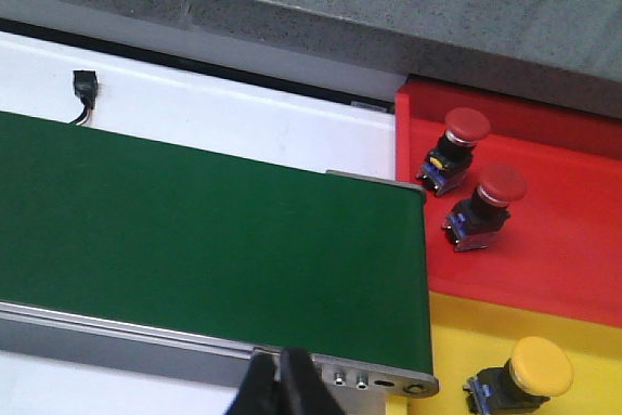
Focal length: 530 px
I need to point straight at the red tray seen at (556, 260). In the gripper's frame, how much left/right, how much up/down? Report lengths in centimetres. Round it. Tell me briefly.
Move 24 centimetres right and 10 centimetres down.
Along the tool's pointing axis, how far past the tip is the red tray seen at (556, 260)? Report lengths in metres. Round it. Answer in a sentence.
Ignoring sideways offset, the red tray seen at (556, 260) is ahead of the fingertips along the gripper's pointing direction by 0.34 metres.
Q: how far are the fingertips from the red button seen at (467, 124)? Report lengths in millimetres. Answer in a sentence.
The red button seen at (467, 124) sits 387 millimetres from the gripper's fingertips.
